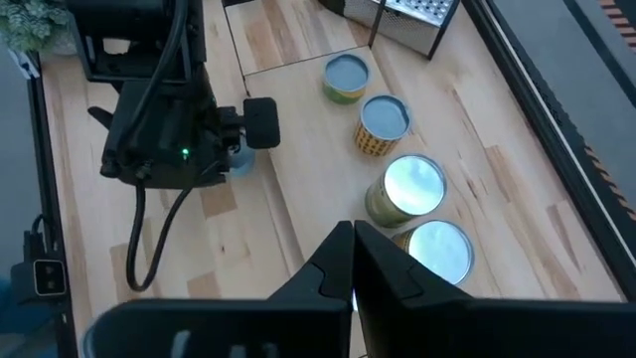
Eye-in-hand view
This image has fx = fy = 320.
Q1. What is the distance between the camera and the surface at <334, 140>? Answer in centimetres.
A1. 45.3 centimeters

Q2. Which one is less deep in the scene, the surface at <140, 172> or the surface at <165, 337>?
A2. the surface at <165, 337>

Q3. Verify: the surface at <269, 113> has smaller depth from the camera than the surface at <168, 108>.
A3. nope

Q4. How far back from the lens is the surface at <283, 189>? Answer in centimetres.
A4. 42.9 centimeters

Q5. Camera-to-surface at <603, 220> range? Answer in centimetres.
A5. 47.8 centimeters

